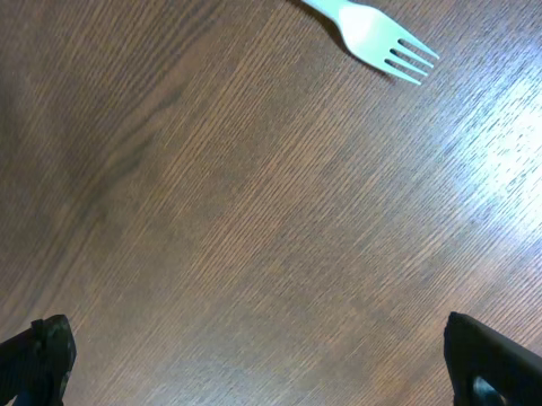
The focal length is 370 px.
- The white plastic fork near (372, 36) — depth? Answer in millimeters. Format: JSON
- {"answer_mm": 207}
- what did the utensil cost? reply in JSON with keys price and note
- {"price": null, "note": "can't tell the price from a photo"}
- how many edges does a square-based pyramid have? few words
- Eight edges
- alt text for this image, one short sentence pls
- A pale plastic fork lies near the top edge of a dark wood-grain surface, with black gripper fingers in the bottom corners.
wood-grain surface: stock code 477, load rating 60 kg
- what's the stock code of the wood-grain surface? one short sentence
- The wood-grain surface's stock code is 477.
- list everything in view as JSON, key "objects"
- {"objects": ["pale plastic fork", "brown wood-grain surface", "black gripper fingers"]}
